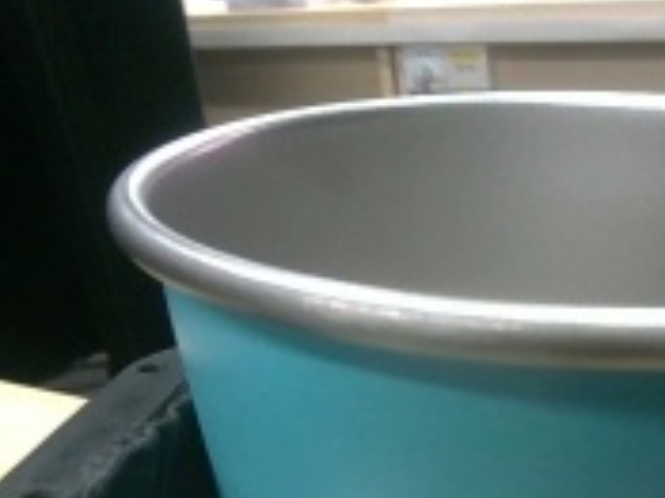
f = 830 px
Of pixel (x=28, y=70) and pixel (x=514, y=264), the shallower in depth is pixel (x=514, y=264).
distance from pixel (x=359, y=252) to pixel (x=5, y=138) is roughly 150 cm
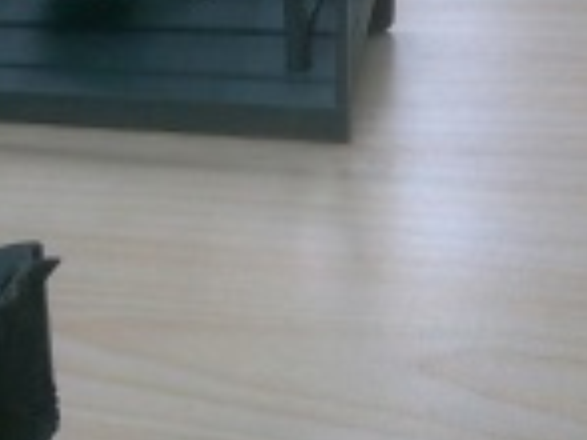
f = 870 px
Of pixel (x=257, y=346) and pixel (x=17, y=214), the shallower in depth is pixel (x=257, y=346).
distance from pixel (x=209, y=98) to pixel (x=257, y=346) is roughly 11 cm
